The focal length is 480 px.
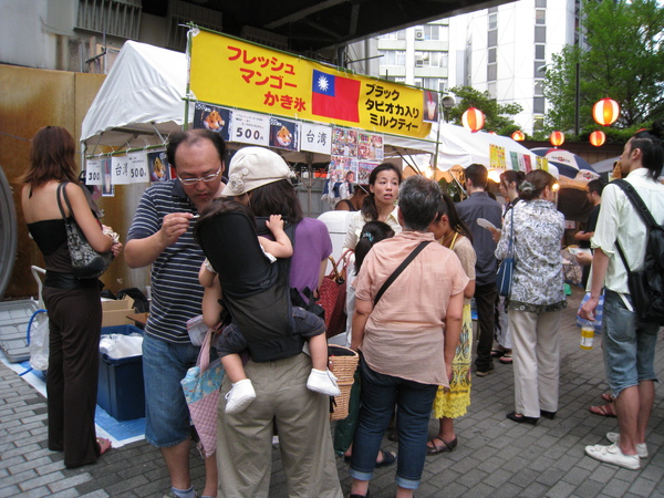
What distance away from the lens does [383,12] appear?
9.83 meters

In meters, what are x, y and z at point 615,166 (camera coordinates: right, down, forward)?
(2.24, -0.65, 3.77)

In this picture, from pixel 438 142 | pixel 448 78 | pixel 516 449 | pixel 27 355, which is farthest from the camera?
pixel 448 78

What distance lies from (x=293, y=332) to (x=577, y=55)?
2802cm

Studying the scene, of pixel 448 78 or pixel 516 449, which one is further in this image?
pixel 448 78

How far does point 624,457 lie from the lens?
325 cm

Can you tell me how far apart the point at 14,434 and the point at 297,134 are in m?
3.44

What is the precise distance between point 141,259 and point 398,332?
4.33 feet

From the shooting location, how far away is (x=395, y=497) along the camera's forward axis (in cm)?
279

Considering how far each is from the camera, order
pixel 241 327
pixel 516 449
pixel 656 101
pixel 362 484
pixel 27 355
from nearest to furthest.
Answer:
pixel 241 327 < pixel 362 484 < pixel 516 449 < pixel 27 355 < pixel 656 101

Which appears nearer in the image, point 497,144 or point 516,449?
point 516,449

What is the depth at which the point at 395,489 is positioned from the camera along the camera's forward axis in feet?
9.68

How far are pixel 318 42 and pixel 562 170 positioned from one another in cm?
700

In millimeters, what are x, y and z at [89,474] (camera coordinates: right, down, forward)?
(-1538, 1426, 3023)

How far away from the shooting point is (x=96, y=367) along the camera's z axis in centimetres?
307

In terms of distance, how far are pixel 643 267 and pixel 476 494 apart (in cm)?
183

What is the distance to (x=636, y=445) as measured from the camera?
333cm

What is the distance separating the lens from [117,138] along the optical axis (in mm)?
6086

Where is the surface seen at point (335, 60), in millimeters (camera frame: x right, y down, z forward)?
(90, -4377, 11078)

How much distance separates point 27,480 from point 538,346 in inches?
149

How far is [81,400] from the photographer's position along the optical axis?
2.99m

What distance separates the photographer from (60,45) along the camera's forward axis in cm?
731

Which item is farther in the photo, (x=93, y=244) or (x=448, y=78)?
(x=448, y=78)
